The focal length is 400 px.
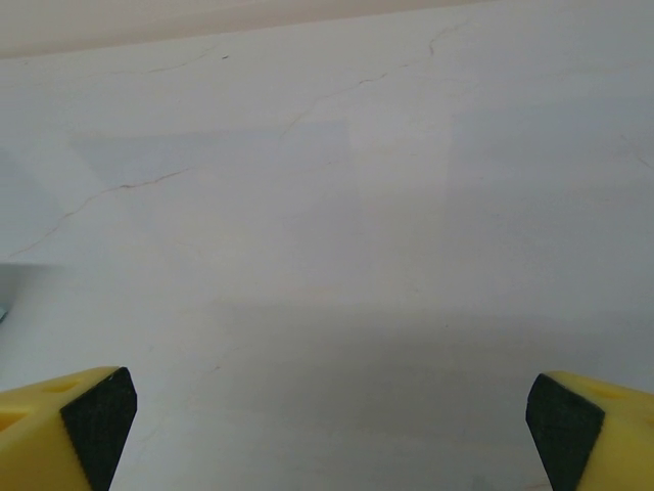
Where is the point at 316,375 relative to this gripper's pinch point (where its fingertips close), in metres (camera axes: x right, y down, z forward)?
(-0.005, 0.021, 0.075)

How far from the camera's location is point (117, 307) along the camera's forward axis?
212 millimetres

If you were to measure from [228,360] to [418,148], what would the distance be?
165 millimetres

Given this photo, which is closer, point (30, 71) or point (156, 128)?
point (156, 128)

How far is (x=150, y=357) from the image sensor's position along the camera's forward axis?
18.9 cm

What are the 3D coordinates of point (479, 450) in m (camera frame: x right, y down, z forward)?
(0.055, 0.073, 0.141)

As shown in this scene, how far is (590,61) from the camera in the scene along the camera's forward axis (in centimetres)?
27.2

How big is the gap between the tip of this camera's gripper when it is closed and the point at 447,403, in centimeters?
8.0

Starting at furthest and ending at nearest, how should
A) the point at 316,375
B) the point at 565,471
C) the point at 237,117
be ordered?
1. the point at 237,117
2. the point at 316,375
3. the point at 565,471

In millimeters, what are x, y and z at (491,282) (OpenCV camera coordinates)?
(75, 17, 182)

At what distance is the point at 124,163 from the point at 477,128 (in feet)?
0.819

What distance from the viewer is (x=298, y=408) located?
0.162 m

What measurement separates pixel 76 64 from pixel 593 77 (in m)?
0.490

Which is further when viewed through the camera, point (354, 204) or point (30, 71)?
point (30, 71)

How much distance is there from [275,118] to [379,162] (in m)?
0.097

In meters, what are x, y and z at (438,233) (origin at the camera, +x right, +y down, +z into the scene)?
(0.058, -0.006, 0.204)

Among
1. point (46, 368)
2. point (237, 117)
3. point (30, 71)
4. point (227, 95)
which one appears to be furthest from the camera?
point (30, 71)

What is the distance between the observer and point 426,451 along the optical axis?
0.474ft

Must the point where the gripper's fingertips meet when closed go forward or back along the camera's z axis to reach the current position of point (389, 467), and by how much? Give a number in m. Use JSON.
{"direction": "forward", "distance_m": 0.049}

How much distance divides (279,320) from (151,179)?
0.510 ft

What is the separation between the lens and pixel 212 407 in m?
0.168

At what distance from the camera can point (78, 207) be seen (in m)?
0.273

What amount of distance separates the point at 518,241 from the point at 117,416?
7.05 inches

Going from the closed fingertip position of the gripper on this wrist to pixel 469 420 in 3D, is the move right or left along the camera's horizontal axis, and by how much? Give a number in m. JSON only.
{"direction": "right", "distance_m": 0.052}

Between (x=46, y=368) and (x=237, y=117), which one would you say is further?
(x=237, y=117)

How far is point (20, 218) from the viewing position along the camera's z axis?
278 mm

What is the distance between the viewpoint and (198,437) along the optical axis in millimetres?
162
